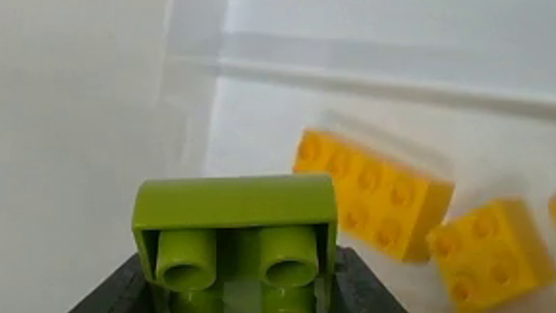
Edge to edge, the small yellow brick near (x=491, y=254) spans three centimetres.
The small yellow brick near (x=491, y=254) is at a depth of twenty-five centimetres.
